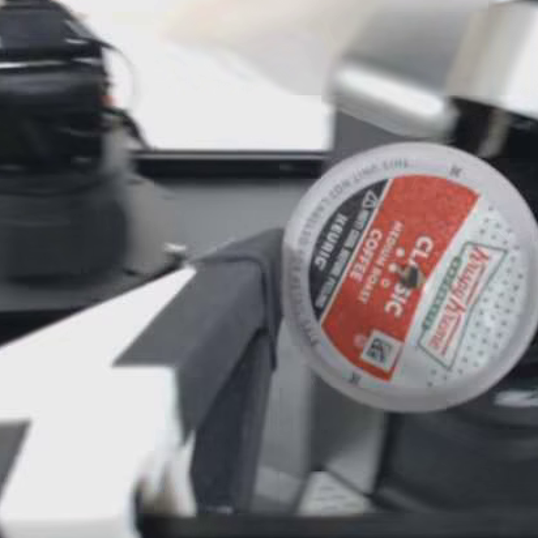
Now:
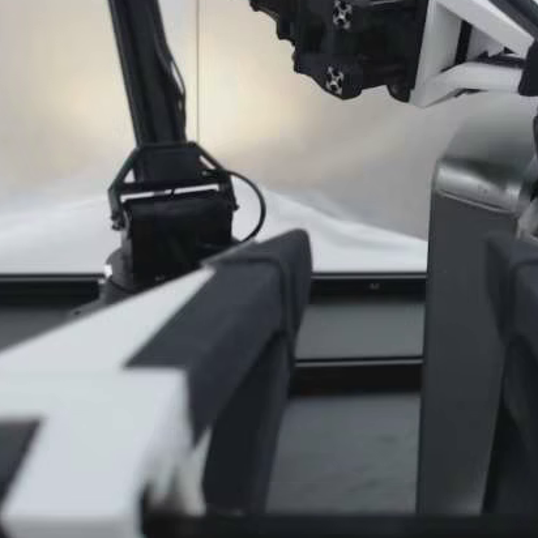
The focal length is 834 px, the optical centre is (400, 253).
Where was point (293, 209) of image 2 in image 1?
[198, 69]
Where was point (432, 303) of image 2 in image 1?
hidden
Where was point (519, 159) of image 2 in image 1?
[439, 64]
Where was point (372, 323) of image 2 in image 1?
[279, 212]
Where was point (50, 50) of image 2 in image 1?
out of view
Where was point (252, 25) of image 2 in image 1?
out of view
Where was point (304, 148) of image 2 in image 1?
out of view
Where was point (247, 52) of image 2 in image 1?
out of view
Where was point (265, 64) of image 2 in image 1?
out of view
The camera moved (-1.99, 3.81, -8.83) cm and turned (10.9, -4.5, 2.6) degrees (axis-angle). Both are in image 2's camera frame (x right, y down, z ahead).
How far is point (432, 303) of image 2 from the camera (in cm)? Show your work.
Same point in image 1: hidden, so can't triangulate
Depth ≈ 48.3 cm
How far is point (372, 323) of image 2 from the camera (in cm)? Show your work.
Same point in image 1: (279, 212)
Lens distortion: small
With the camera's turn undone = (279, 212) rotated by (-10.9, 4.5, -2.6) degrees = (347, 375)
Shift in y = 375 − 323 = 52 px
Pixels from centre = 375 − 253 = 122 px
Depth = (focal length × move down − pixels from centre × move ahead) / shift = (834 × 3.81 − 122 × (-8.83)) / 52 = (3177.54 − (-1077.26)) / 52 = 4254.8 / 52 = 81.8 cm
